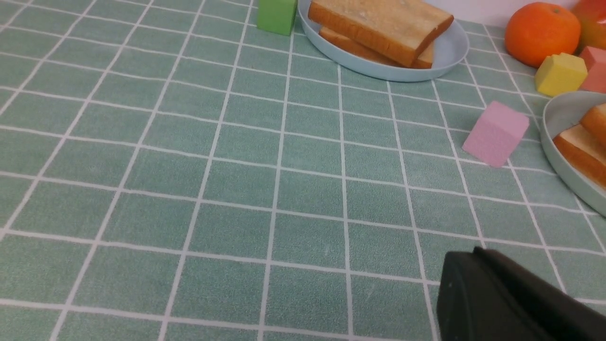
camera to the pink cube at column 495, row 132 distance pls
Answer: Its depth is about 0.339 m.
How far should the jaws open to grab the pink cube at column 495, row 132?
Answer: That'd be about 0.036 m.
